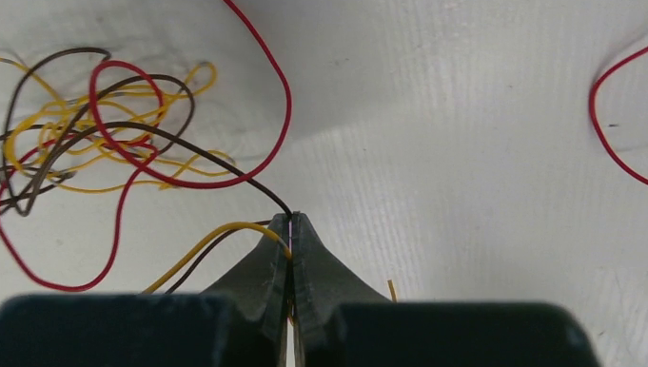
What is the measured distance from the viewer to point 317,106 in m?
0.172

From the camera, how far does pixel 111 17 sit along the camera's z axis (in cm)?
14.9

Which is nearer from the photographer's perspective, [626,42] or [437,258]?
[626,42]

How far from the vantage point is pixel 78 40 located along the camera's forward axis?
154mm

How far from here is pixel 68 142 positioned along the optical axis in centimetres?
17.0

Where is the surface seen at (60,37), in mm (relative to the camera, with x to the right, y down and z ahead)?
(-105, -58, 153)

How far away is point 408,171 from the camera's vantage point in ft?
0.625

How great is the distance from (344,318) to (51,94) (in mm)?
186

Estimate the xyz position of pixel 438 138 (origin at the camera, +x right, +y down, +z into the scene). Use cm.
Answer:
(4.9, -2.0, 18.1)

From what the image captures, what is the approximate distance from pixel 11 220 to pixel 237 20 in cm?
16.6

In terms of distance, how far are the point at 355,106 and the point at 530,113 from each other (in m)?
0.073

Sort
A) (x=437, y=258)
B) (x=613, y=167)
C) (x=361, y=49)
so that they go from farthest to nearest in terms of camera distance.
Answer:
(x=437, y=258)
(x=613, y=167)
(x=361, y=49)

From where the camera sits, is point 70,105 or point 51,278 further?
point 51,278

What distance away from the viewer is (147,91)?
166 mm

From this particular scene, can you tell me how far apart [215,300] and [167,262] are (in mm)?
209

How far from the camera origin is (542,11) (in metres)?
0.152

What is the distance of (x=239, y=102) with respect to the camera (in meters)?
0.170

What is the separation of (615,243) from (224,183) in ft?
0.646

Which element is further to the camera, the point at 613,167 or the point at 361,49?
the point at 613,167

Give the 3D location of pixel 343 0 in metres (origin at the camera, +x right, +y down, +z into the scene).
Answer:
(0.007, -0.068, 0.149)

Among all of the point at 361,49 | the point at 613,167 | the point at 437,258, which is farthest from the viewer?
the point at 437,258

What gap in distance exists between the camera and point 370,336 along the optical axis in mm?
31

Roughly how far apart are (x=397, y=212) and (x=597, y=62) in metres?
0.101
